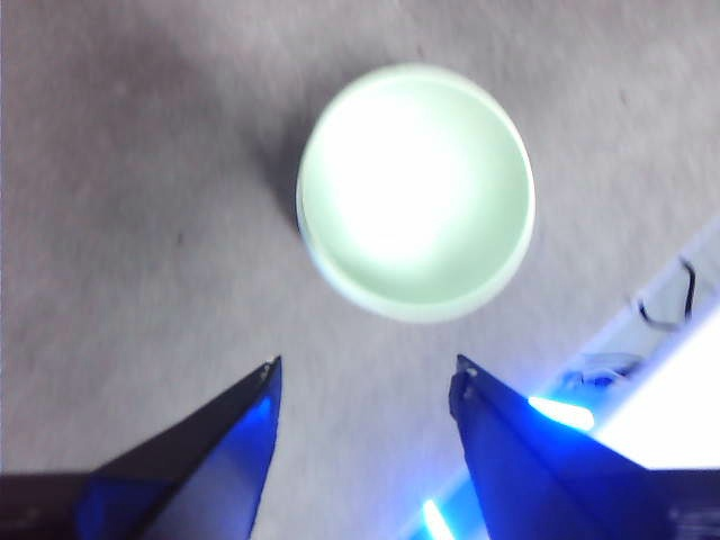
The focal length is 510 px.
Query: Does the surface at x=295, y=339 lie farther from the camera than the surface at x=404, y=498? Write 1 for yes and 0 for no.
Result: 1
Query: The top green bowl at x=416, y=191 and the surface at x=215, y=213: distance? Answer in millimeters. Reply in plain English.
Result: They're about 142 mm apart.
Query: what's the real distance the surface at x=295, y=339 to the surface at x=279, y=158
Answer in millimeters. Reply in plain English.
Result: Around 126 mm, point to point.
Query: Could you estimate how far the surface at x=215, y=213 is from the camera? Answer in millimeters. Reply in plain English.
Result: Roughly 346 mm.
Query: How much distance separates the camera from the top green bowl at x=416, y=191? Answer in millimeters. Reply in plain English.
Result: Estimated at 372 mm.
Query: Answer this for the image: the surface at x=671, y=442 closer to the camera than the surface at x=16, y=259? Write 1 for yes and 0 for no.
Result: 0
